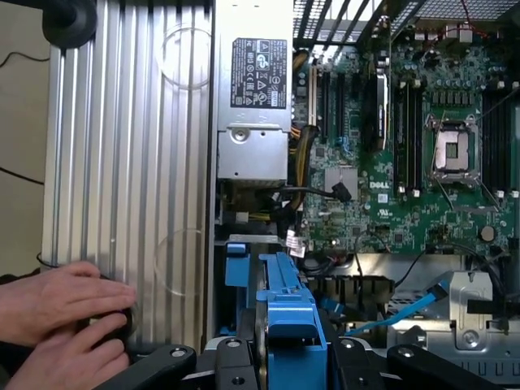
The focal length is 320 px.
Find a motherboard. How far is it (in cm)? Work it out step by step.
Pixel: (431, 180)
Endpoints: (405, 43), (405, 253)
Apparent size = 253 - 43 = 210 px
Real size ≈ 29.2 cm
Distance = focal length · real size / apparent size = 320 · 29.2 / 210 = 44.5 cm
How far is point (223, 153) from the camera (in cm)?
28.8
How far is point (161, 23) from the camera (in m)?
0.464
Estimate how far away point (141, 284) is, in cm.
45.4
